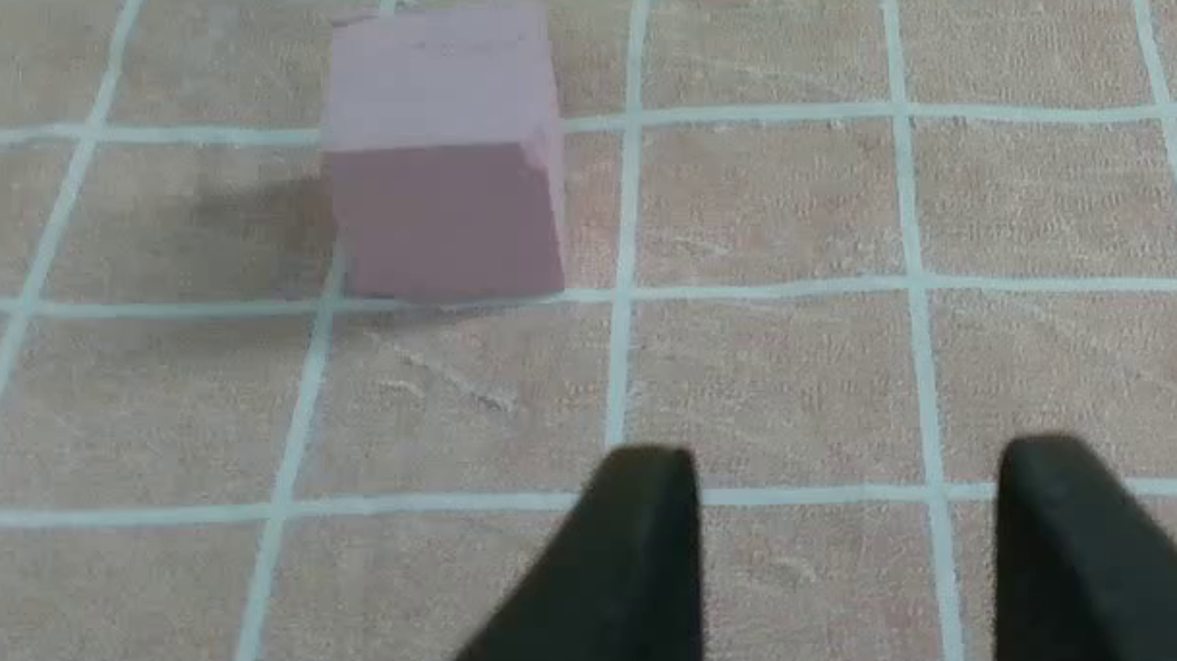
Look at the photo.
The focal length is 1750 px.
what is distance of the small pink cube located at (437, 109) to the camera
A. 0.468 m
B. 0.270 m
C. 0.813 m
B. 0.270 m
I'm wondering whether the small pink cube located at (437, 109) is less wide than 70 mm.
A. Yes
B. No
A. Yes
